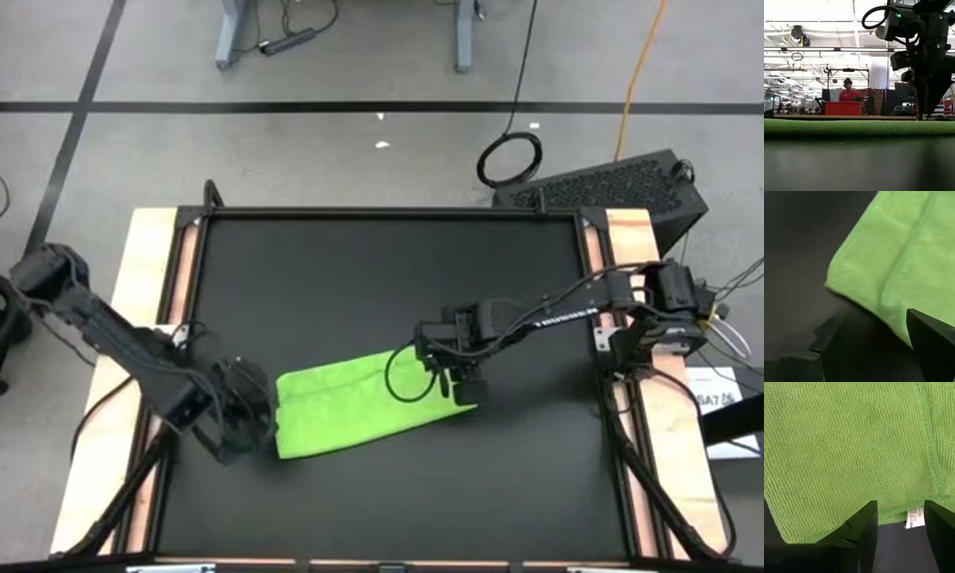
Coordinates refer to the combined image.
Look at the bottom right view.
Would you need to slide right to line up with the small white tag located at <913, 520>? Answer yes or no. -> yes
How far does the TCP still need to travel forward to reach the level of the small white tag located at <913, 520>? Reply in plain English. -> Looking down the gripper's axis, the fingertips are behind the small white tag located at <913, 520> by 2.8 centimeters.
